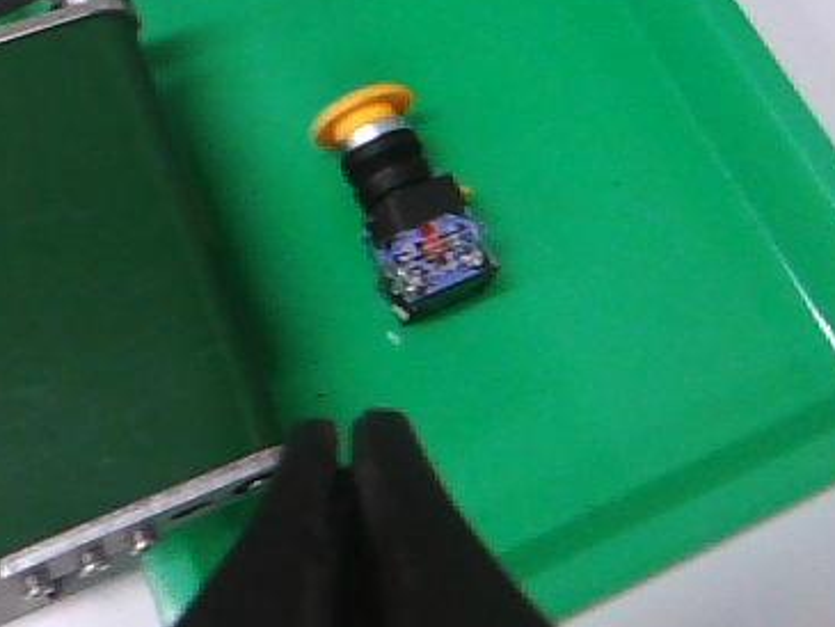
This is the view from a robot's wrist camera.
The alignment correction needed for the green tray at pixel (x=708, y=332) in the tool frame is 11.8 cm right and 10.7 cm down.
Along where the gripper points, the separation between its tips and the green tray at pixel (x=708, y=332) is 24.7 cm.
